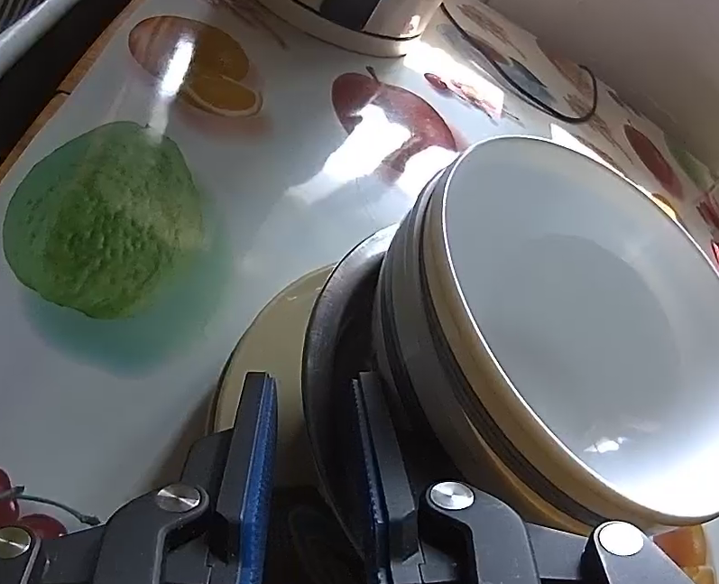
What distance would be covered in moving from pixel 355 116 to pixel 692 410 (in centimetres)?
22.8

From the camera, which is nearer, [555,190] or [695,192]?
[555,190]

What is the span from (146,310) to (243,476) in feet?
0.362

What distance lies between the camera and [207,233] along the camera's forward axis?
20.6 cm

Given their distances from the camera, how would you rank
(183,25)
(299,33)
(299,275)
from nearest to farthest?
(299,275) → (183,25) → (299,33)

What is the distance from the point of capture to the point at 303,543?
0.449 feet

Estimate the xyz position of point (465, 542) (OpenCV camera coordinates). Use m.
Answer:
(0.016, 0.036, 0.073)

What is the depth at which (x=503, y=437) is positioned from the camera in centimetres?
9.3

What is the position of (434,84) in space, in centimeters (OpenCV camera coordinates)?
(5.3, -13.9, 35.6)

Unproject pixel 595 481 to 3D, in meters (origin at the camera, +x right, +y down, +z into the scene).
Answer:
(0.043, 0.034, 0.090)

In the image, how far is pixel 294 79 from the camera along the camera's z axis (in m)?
0.282

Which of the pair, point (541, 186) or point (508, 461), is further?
point (541, 186)

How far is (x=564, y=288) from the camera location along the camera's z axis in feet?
0.435

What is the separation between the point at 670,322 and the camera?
14.0 cm

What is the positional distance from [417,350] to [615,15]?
2.037 feet

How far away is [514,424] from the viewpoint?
0.300ft

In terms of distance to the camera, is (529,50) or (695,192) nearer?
(529,50)

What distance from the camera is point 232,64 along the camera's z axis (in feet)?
0.866

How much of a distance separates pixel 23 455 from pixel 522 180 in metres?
0.160

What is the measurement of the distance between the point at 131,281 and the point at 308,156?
0.364 ft

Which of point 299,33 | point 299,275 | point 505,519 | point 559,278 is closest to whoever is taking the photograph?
point 505,519

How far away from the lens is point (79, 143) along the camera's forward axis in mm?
195

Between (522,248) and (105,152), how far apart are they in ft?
0.532
